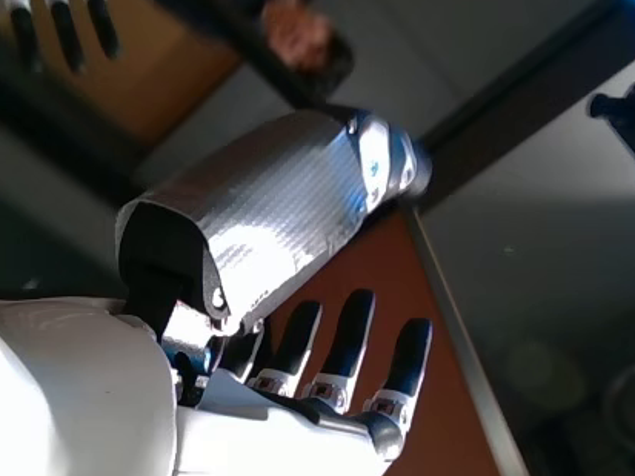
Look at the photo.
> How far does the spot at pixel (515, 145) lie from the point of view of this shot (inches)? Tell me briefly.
The depth of the spot at pixel (515, 145) is 84.0 in.
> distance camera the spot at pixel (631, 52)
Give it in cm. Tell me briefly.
The distance between the lens and the spot at pixel (631, 52) is 198.0 cm.
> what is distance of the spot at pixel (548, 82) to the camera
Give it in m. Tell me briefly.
In this image, the depth of the spot at pixel (548, 82) is roughly 2.179 m.
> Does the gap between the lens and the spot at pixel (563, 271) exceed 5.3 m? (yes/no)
no
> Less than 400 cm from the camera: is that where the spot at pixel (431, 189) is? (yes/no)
yes
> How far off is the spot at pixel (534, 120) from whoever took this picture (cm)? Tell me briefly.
The camera sees the spot at pixel (534, 120) at a depth of 213.0 cm.
